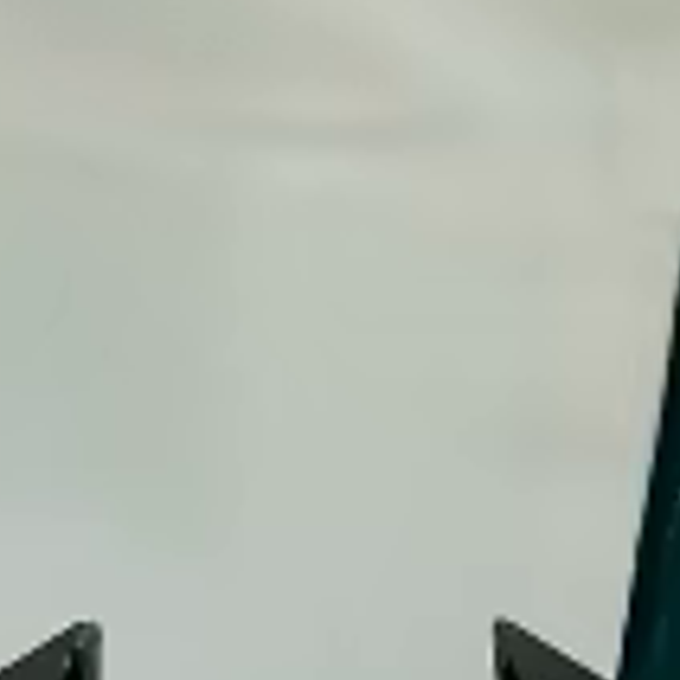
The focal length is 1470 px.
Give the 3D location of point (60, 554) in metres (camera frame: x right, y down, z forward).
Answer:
(-0.061, 0.047, 0.318)

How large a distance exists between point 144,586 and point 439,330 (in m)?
0.087

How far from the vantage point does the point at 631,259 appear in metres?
0.282

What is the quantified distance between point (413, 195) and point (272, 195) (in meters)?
0.028

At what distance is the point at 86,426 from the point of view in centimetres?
31.0

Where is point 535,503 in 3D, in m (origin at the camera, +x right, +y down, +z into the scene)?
(0.039, 0.033, 0.294)

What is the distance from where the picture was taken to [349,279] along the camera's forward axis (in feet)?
0.959

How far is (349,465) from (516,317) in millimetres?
45

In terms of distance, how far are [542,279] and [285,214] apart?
0.051m

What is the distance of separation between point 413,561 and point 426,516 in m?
0.010

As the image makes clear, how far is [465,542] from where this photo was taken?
29.8 cm

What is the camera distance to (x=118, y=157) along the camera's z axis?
298mm

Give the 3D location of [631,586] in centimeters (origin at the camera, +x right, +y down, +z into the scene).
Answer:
(5.7, 4.9, 29.4)

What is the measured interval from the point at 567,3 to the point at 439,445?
0.087 meters

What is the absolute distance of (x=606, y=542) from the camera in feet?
0.961

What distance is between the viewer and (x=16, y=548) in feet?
1.051

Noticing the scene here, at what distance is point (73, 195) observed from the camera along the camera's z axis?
0.988 ft

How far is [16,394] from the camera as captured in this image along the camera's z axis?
0.312 m
